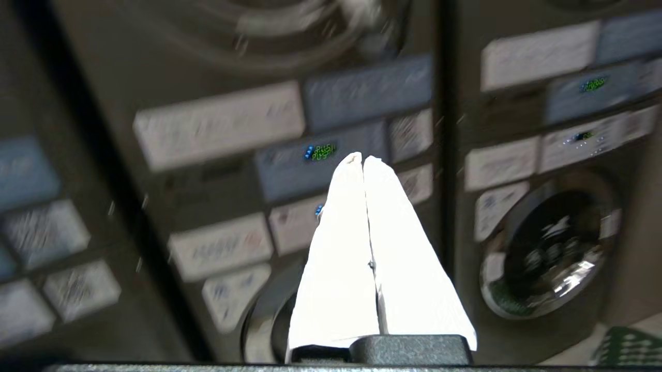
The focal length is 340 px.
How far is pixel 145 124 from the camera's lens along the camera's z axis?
568 millimetres

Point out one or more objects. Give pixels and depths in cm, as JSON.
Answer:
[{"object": "dark green laundry basket", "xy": [628, 346], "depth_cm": 101.9}]

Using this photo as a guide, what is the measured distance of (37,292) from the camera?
617mm

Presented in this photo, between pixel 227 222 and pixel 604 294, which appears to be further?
pixel 604 294

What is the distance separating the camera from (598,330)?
1.381m

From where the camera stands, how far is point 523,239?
1.001 meters

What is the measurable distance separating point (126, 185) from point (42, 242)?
0.162 meters

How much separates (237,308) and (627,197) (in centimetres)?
124.4

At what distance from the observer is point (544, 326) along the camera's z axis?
3.956 ft

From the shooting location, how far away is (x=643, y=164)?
1051mm

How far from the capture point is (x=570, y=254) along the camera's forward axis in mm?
1111

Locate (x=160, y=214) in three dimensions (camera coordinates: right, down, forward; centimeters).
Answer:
(-32.6, 4.7, 64.4)

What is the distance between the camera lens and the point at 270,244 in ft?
2.416

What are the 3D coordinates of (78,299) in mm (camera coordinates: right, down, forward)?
(-491, 214, 652)

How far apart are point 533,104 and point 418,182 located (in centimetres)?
32.8

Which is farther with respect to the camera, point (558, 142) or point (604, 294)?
point (604, 294)

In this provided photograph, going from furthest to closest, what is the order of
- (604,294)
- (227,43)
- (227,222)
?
(604,294) > (227,222) > (227,43)

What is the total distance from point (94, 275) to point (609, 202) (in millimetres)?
1407
